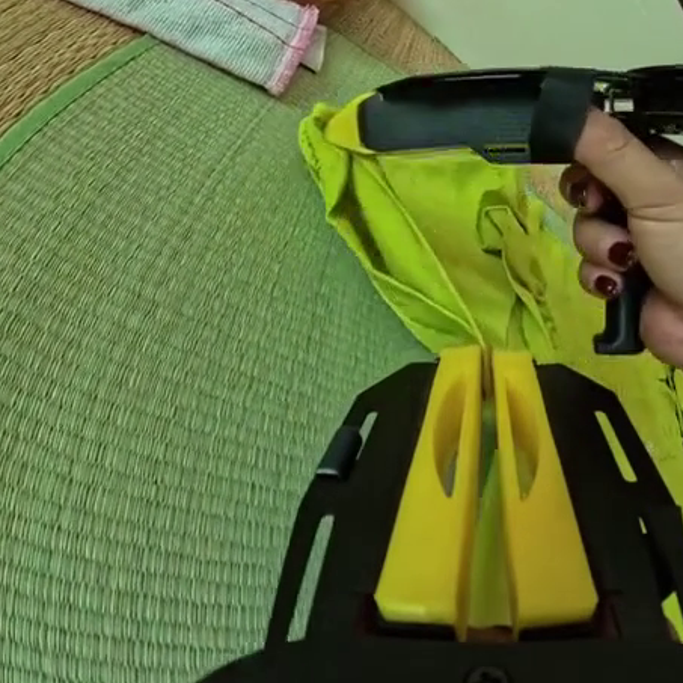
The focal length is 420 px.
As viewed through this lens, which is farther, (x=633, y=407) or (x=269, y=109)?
(x=633, y=407)

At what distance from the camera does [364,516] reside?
0.08 meters

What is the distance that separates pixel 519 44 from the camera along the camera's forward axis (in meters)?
0.62

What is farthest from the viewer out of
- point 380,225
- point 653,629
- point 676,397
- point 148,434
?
point 676,397

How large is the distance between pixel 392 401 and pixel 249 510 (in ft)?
0.30

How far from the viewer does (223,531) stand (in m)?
0.15

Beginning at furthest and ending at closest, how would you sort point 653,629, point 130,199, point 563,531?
point 130,199
point 563,531
point 653,629

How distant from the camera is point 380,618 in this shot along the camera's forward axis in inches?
2.46

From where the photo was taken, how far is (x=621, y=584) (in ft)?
0.17

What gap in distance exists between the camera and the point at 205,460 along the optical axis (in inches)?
6.33

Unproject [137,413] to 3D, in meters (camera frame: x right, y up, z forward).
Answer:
(-0.078, -0.025, 0.155)

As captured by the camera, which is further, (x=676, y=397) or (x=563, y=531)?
(x=676, y=397)

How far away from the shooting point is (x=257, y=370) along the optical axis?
19.2cm

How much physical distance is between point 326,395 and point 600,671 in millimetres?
174

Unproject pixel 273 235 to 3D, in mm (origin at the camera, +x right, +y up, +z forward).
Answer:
(-39, 57, 235)

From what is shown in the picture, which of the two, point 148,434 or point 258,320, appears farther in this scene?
point 258,320

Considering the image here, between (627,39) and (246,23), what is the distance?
0.71 meters

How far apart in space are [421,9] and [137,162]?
0.67 meters

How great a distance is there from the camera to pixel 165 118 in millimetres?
228

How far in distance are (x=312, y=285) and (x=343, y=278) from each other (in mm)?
24

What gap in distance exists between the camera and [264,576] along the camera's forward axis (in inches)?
5.85

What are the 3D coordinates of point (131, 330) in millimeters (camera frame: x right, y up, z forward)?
(-86, 5, 168)

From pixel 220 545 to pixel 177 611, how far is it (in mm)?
30
